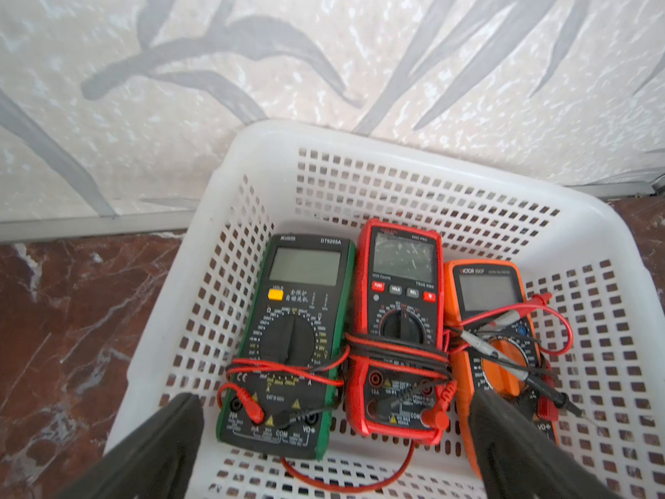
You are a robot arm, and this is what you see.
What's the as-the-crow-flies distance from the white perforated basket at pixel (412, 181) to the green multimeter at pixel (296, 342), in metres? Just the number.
0.168
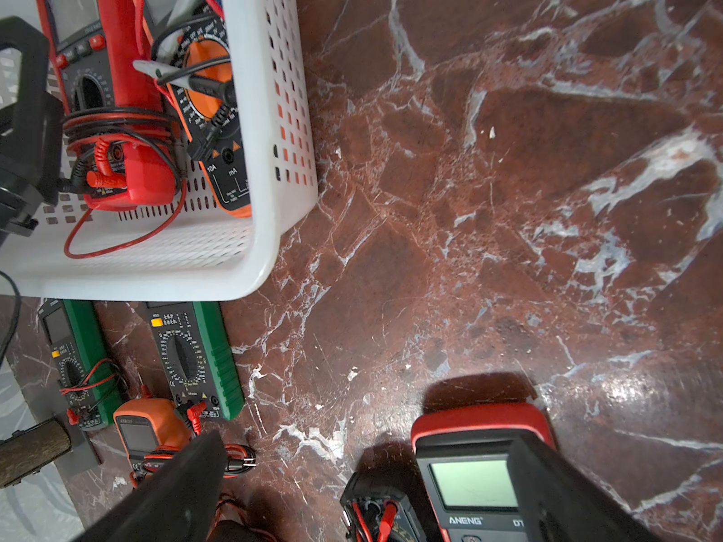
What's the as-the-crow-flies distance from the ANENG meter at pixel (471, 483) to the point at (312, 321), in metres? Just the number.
0.159
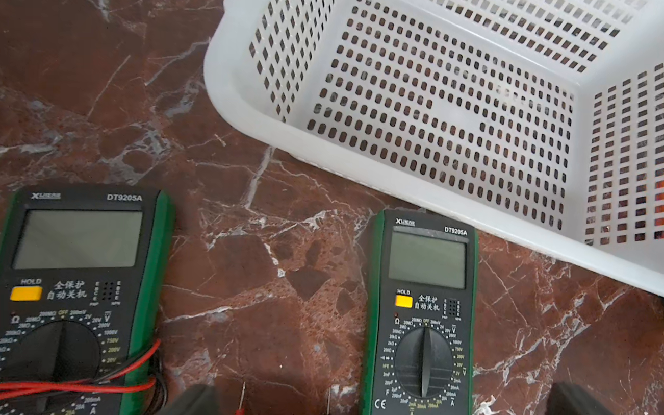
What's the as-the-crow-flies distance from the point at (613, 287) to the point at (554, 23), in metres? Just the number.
0.251
